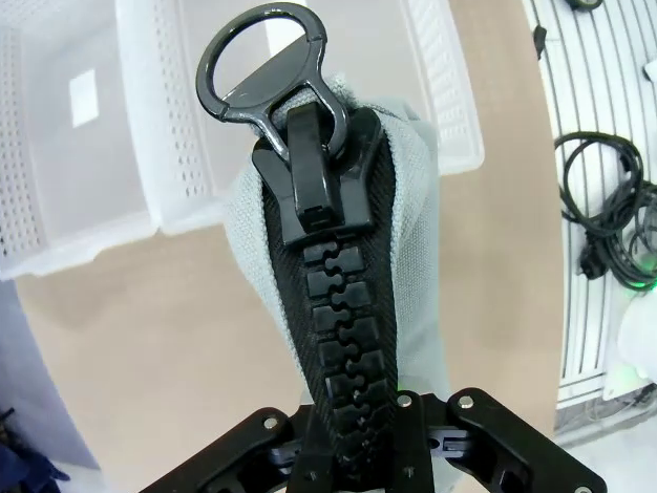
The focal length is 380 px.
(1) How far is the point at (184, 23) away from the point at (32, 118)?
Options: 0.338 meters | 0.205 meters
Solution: 0.205 meters
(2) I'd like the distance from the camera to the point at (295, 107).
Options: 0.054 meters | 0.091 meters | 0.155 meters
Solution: 0.091 meters
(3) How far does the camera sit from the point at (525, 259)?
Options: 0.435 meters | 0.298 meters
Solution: 0.298 meters
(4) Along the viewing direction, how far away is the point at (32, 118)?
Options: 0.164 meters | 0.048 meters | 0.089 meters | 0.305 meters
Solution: 0.305 meters
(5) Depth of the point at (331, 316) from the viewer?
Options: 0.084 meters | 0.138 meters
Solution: 0.084 meters
